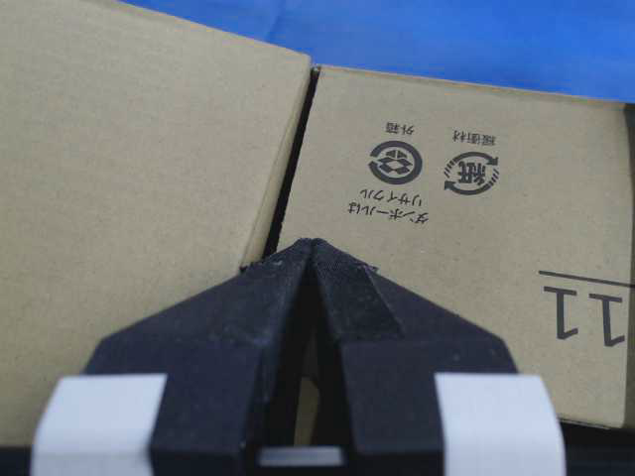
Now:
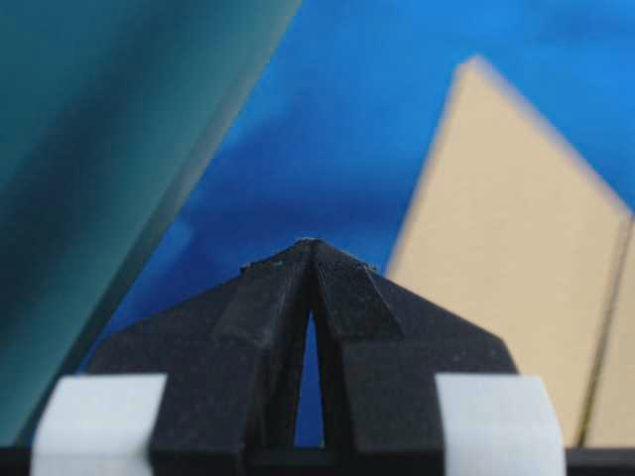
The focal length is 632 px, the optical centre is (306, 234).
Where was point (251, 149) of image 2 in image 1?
out of view
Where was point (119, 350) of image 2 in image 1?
on the gripper
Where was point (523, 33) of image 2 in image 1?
out of view
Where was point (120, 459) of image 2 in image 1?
on the gripper
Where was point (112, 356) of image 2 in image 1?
on the gripper
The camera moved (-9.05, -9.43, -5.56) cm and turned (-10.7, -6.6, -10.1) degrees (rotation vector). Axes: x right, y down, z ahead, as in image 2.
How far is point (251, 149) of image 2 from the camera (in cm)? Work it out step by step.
Match in image 1: out of view, so can't triangulate
Depth ≈ 42.7 cm
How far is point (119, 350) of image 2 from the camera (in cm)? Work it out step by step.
Match in image 1: it moves with the camera, so can't triangulate
Depth ≈ 7.8 cm
